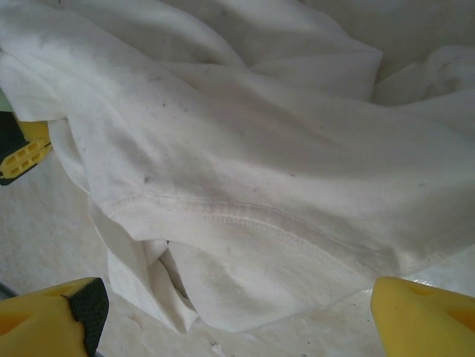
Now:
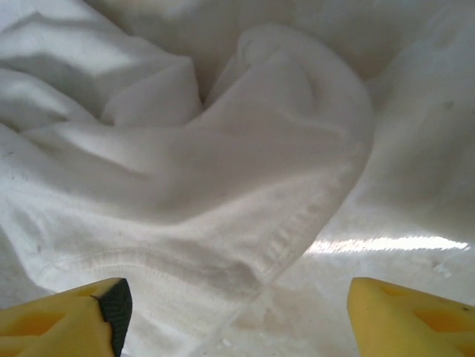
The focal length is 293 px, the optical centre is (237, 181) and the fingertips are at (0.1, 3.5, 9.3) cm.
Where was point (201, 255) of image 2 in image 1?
[351, 233]
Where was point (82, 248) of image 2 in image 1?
[207, 192]
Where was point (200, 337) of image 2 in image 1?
[315, 306]
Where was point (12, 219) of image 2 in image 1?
[112, 142]
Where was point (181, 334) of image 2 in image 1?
[288, 299]
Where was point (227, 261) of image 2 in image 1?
[378, 244]
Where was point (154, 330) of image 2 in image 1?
[238, 290]
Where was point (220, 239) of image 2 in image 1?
[378, 222]
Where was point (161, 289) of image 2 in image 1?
[288, 253]
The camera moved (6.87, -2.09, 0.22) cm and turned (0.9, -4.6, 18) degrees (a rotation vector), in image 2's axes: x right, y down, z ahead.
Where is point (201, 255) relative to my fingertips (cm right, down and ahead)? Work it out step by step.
Same point in image 1: (351, 233)
Lens distortion: small
Corrected for the turn = (351, 233) rotated by (-0.9, 4.6, -18) degrees = (391, 197)
Parallax in x = 391 − 201 = 190 px
Pixels from centre = 391 − 237 = 154 px
Depth = (focal length × move right − pixels from centre × move ahead) / parallax = (293 × 6.87 − 154 × 0.22) / 190 = (2012.91 − 33.88) / 190 = 1979.03 / 190 = 10.4 cm
Right of the camera = (x − centre x) × depth / focal length = (201 − 237) × 10.4 / 293 = -1.3 cm
Down from the camera = (y − centre y) × depth / focal length = (255 − 181) × 10.4 / 293 = 2.6 cm
Offset = (right, down, depth) − fingertips = (-1.3, 2.6, 10.4) − (0.1, 3.5, 9.3) = (-1.4, -0.9, 1.1) cm
Between the fingers? maybe
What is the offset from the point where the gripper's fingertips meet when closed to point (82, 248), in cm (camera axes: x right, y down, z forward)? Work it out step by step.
Same point in image 1: (207, 192)
Lens distortion: small
Corrected for the turn = (207, 192) rotated by (-0.9, 4.6, -18) degrees = (236, 202)
Parallax in x = 236 − 82 = 154 px
Pixels from centre = 236 − 237 = -1 px
Depth = (focal length × move right − pixels from centre × move ahead) / parallax = (293 × 6.87 − (-1) × 0.22) / 154 = (2012.91 − (-0.22)) / 154 = 2013.13 / 154 = 13.1 cm
Right of the camera = (x − centre x) × depth / focal length = (82 − 237) × 13.1 / 293 = -6.9 cm
Down from the camera = (y − centre y) × depth / focal length = (248 − 181) × 13.1 / 293 = 3.0 cm
Offset = (right, down, depth) − fingertips = (-6.9, 3.0, 13.1) − (0.1, 3.5, 9.3) = (-7.0, -0.5, 3.8) cm
Between the fingers? no
